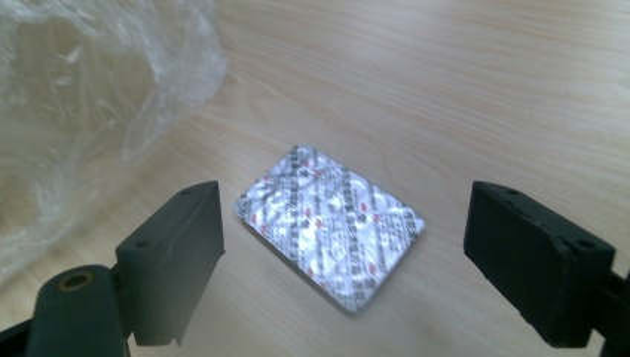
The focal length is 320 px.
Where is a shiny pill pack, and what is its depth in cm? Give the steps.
Pixel: (332, 223)
Edges: (291, 264), (364, 178)
Apparent size = sqrt((364 - 291)**2 + (264 - 178)**2) = 113 px
Real size ~ 6.0 cm
Distance = focal length * real size / apparent size = 320 * 6.0 / 113 = 17.0 cm
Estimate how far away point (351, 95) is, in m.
0.23
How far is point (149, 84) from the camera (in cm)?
17.4
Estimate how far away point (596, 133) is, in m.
0.18
